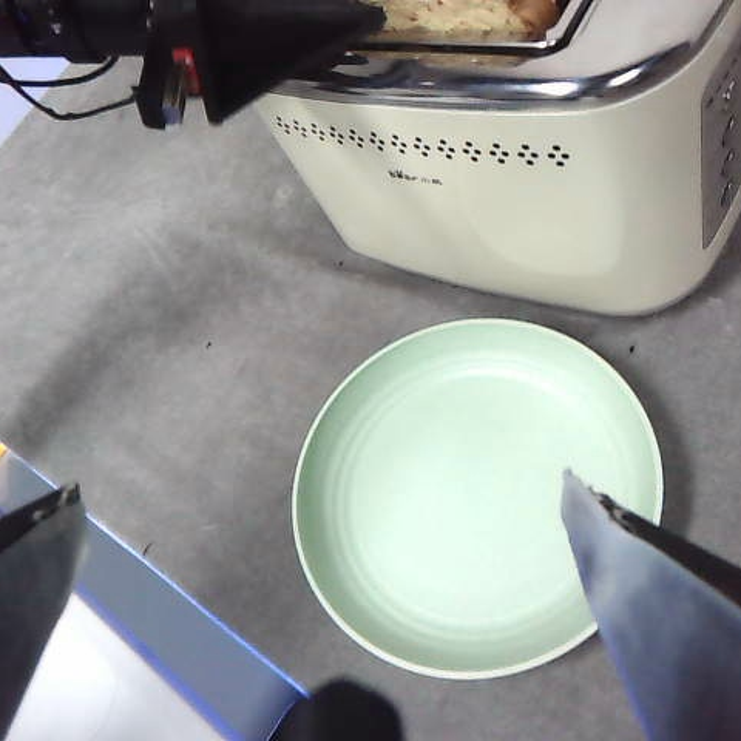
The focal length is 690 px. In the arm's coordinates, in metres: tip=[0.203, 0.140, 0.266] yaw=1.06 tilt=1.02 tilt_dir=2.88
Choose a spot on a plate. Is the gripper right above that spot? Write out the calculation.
Plate: pixel (434, 548)
Spot straight below the gripper: (529, 712)
Offset right in the picture ≈ -0.038 m
Offset up in the picture ≈ 0.082 m
Picture right, in the arm's axes = (cos(yaw), sin(yaw)) = (cos(1.06), sin(1.06)) = (0.489, 0.872)
Picture up, in the arm's axes = (-sin(yaw), cos(yaw)) = (-0.872, 0.489)
Move = offset right × picture right + offset up × picture up = -0.038 × (0.489, 0.872) + 0.082 × (-0.872, 0.489) = (-0.090, 0.007) m
Goal = tip + move = (0.203, 0.140) + (-0.090, 0.007) = (0.113, 0.147) m
Distance to move = √((-0.090)² + 0.007²) = 0.090 m
Lined up (within 0.02 m)? 0.090 ≥ 0.02, so no
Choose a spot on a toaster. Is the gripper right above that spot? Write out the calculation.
Toaster: pixel (568, 169)
Spot straight below the gripper: (529, 712)
Offset right in the picture ≈ 0.066 m
Offset up in the picture ≈ 0.188 m
Picture right, in the arm's axes = (cos(yaw), sin(yaw)) = (cos(1.06), sin(1.06)) = (0.489, 0.872)
Picture up, in the arm's axes = (-sin(yaw), cos(yaw)) = (-0.872, 0.489)
Move = offset right × picture right + offset up × picture up = 0.066 × (0.489, 0.872) + 0.188 × (-0.872, 0.489) = (-0.132, 0.149) m
Goal = tip + move = (0.203, 0.140) + (-0.132, 0.149) = (0.071, 0.289) m
Distance to move = √((-0.132)² + 0.149²) = 0.199 m
Lined up (within 0.02 m)? 0.199 ≥ 0.02, so no
